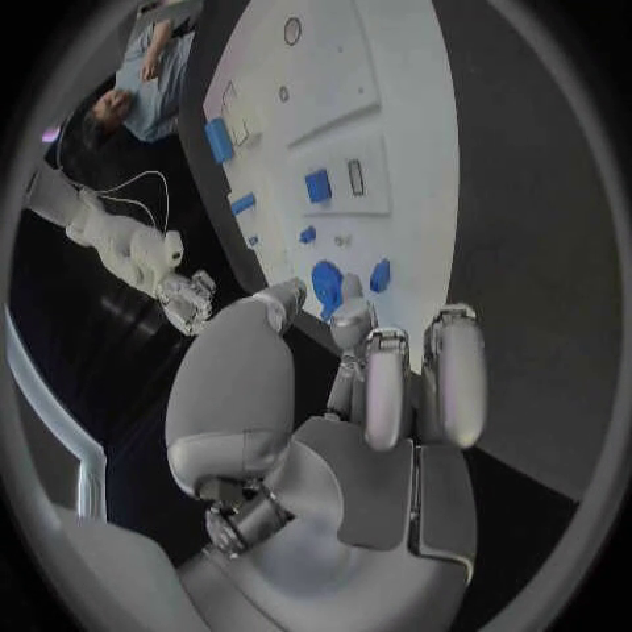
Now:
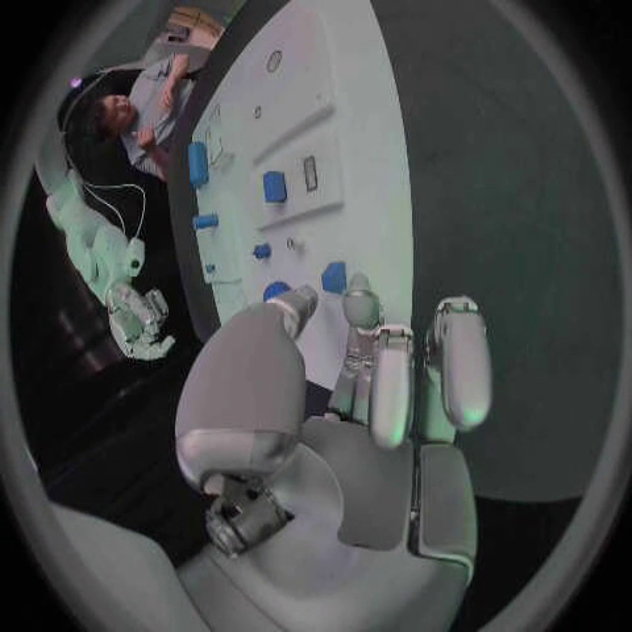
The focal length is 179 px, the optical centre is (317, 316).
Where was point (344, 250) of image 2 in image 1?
[391, 253]
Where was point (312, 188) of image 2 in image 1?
[358, 193]
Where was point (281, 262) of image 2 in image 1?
[329, 250]
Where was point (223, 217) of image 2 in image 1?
[260, 195]
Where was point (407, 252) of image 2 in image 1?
[448, 270]
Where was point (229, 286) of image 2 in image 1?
[274, 254]
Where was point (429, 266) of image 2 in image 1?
[466, 285]
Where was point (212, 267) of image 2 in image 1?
[255, 240]
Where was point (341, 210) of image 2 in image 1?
[389, 216]
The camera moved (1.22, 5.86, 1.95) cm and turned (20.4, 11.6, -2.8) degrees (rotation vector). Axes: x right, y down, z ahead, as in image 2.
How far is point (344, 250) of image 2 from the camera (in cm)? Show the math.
In image 1: (391, 253)
Lens distortion: too large to triangulate
Depth by eye ≈ 14.7 cm
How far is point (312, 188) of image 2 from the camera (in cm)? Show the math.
In image 1: (358, 193)
Lens distortion: too large to triangulate
Depth by eye ≈ 13.8 cm
